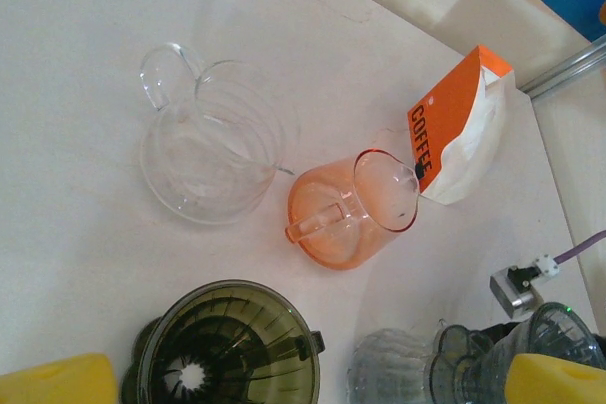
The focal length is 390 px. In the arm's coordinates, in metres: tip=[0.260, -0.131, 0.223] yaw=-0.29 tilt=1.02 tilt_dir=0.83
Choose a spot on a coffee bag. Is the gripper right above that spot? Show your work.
Coffee bag: pixel (454, 128)
Spot straight below the gripper: (155, 391)
Error right in the image ≈ 0.288 m
Error up in the image ≈ 0.279 m
Image right, in the arm's axes = (cos(yaw), sin(yaw)) = (cos(-0.29), sin(-0.29)) = (0.958, -0.286)
Image up, in the arm's axes = (-sin(yaw), cos(yaw)) = (0.286, 0.958)
Move = error right × image right + error up × image up = 0.288 × (0.958, -0.286) + 0.279 × (0.286, 0.958) = (0.356, 0.185) m
Target = tip + move = (0.260, -0.131) + (0.356, 0.185) = (0.616, 0.054) m
Length of the move = √(0.356² + 0.185²) = 0.401 m
Lined up (within 0.02 m)? 0.401 ≥ 0.02, so no
